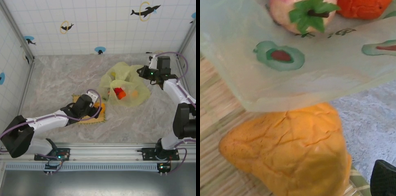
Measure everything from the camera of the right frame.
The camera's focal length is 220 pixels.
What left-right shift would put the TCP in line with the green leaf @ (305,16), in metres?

right: 0.026 m

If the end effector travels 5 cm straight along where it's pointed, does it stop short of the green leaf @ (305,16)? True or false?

true

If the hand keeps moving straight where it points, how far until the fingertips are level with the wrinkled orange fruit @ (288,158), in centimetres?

1.4 cm

